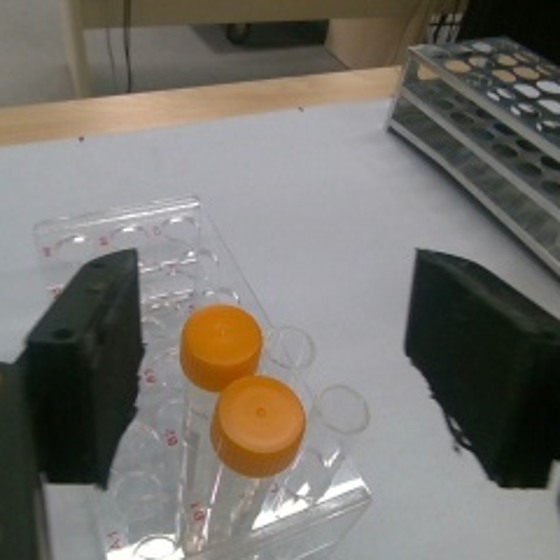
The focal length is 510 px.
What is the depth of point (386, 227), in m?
0.353
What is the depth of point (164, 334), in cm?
19.1
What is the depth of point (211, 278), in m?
0.213
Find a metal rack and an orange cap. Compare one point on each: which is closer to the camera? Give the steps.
Metal rack: pixel (514, 122), depth ≈ 32.8 cm
Orange cap: pixel (260, 416), depth ≈ 11.3 cm
Comparison: 11.3 < 32.8
Closer: orange cap
